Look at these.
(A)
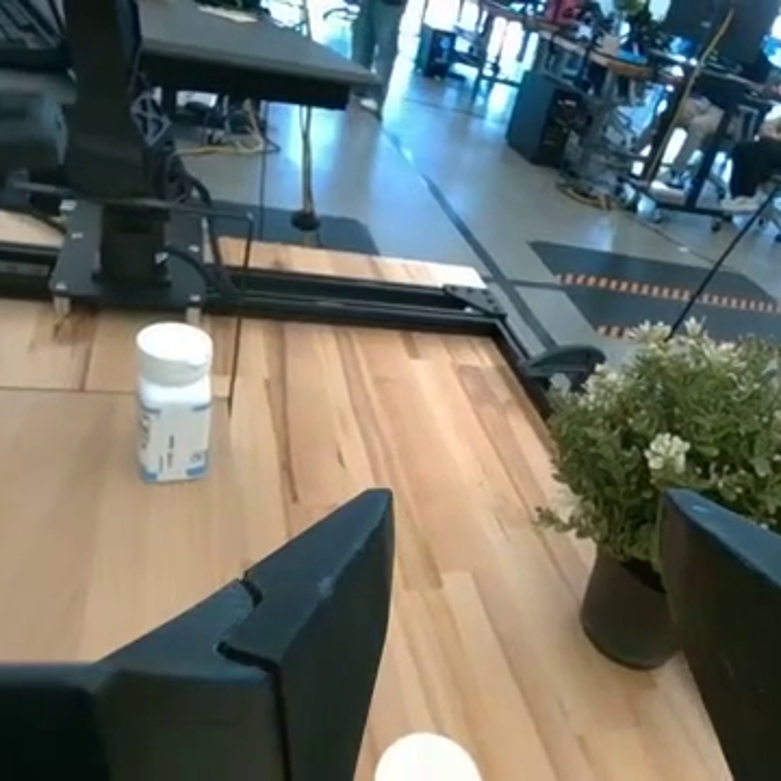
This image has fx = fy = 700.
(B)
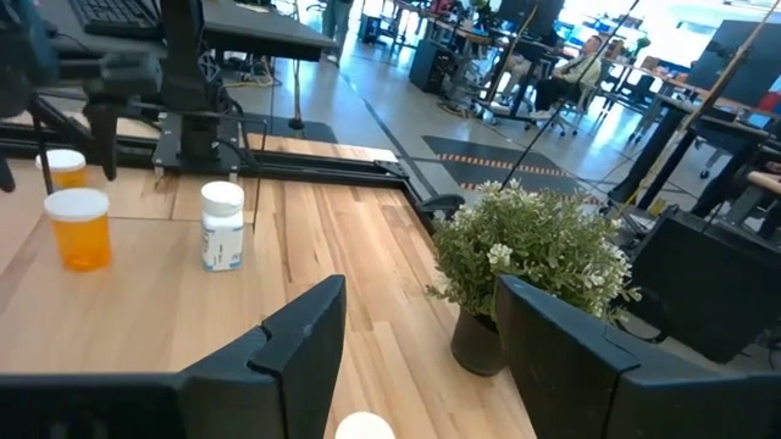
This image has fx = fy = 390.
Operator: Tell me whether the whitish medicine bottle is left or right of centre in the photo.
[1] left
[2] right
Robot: 1
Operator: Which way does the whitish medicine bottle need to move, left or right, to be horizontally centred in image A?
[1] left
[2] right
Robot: 2
